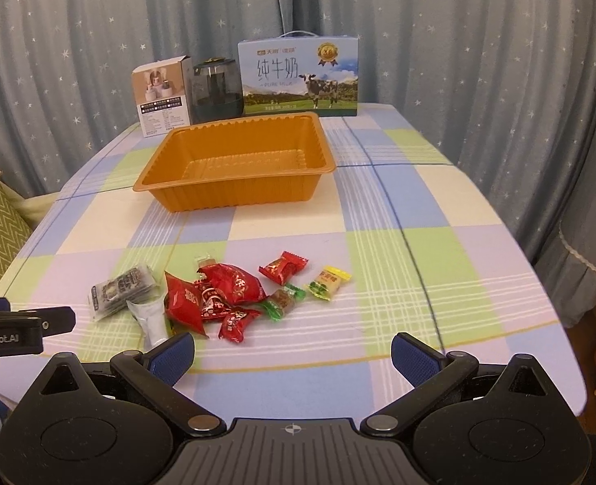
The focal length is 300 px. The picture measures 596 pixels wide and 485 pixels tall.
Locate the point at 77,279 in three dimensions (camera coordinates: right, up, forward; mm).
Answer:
(-299, -45, 331)

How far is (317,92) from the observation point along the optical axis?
67.1cm

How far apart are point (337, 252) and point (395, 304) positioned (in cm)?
9.5

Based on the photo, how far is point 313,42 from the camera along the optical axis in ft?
1.939

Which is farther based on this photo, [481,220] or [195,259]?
[481,220]

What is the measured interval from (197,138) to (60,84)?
771 mm

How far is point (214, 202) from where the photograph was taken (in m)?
0.417

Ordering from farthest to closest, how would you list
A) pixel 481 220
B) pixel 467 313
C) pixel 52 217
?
pixel 52 217, pixel 481 220, pixel 467 313

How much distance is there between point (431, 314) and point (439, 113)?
2.836 feet

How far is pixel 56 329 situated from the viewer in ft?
0.507

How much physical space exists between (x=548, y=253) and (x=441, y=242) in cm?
118.9

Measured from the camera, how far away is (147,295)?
303mm

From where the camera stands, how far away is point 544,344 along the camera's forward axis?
0.230 m

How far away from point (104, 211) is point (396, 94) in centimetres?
87.2

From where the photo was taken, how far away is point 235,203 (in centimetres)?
42.4

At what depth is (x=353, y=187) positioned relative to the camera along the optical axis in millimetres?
460

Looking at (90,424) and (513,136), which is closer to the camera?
(90,424)

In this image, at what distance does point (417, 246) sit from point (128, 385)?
347 millimetres

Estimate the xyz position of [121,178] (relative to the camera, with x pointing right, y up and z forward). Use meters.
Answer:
(-0.355, 0.134, 0.532)

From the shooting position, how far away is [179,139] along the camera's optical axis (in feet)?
1.691

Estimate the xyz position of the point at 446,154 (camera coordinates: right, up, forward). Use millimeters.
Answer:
(561, 338, 1024)

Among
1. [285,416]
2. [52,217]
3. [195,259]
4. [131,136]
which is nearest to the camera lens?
[285,416]

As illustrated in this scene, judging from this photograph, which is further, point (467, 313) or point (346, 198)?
point (346, 198)
